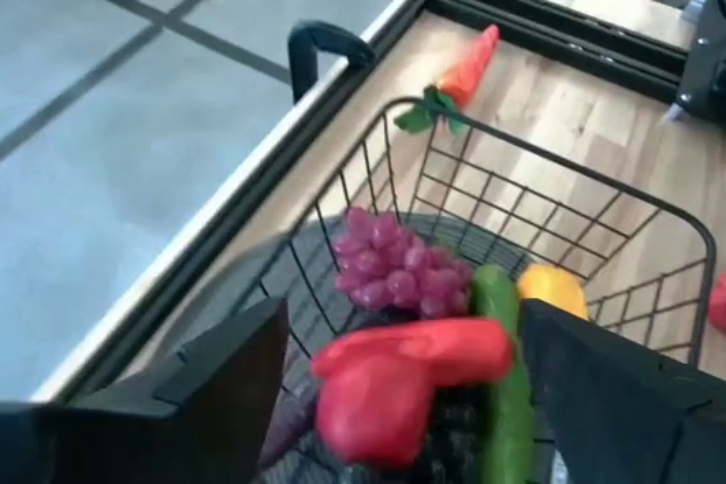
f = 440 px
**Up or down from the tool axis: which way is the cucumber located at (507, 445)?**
down

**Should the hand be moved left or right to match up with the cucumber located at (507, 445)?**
right

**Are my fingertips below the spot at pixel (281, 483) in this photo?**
no

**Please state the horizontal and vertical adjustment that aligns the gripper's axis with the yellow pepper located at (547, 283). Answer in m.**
right by 0.117 m / down by 0.084 m

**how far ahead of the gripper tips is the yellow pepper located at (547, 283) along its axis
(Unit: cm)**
19.7 cm

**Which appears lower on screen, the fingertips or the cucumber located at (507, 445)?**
the cucumber located at (507, 445)

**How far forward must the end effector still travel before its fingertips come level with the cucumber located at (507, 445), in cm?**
12.0 cm

